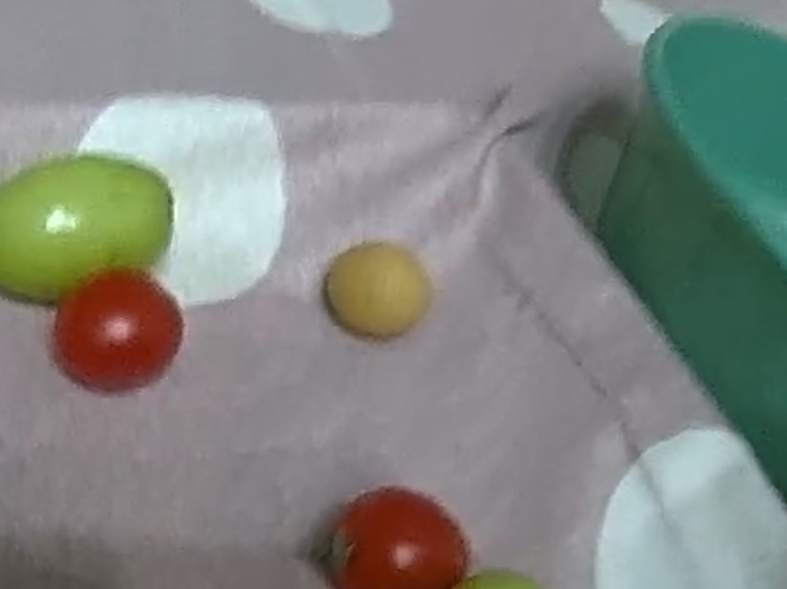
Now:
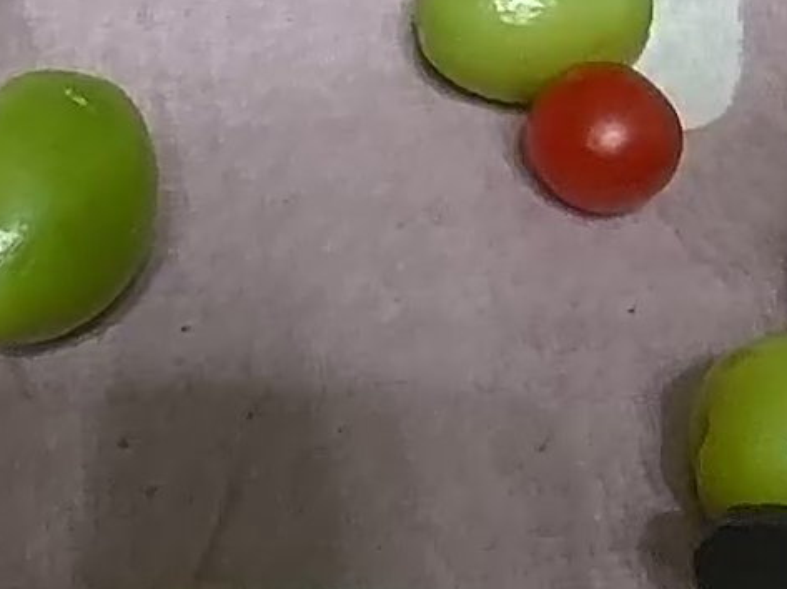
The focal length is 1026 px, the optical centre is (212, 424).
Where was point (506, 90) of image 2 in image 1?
[45, 293]
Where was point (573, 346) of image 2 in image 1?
[78, 502]
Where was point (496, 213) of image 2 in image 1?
[27, 398]
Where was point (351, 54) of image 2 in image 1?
out of view
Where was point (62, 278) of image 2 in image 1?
out of view
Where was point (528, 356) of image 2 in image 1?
[39, 513]
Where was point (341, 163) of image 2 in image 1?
out of view
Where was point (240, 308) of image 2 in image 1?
out of view
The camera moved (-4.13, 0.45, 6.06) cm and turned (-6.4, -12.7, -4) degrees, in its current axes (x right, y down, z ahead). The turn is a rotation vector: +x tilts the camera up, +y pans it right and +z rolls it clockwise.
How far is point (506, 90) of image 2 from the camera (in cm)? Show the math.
Same point in image 1: (45, 293)
Lens distortion: too large to triangulate
Depth ~ 19.1 cm
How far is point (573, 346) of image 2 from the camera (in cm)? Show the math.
Same point in image 1: (78, 502)
Lens distortion: too large to triangulate
Depth ~ 16.7 cm
